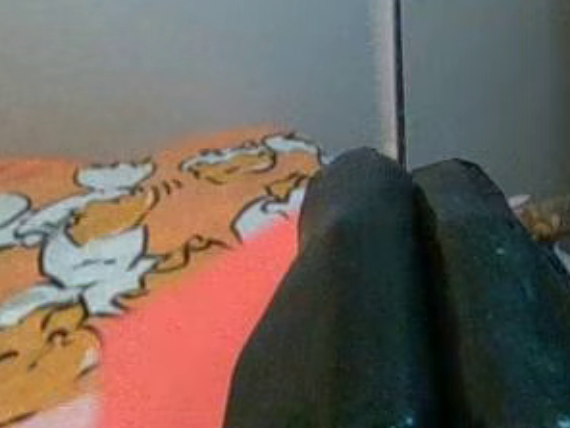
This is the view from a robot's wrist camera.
the surface at (178, 213) distance from lens = 0.93 meters
farther from camera (the surface at (14, 342) vs the surface at (174, 166)) = the surface at (174, 166)
depth to the surface at (79, 317) = 0.71 meters
greater camera distance (the surface at (91, 263), the surface at (12, 180)) = the surface at (12, 180)
the surface at (168, 159) depth (from camera) = 1.14 meters
true distance the surface at (91, 263) to the surface at (79, 317) = 0.12 meters
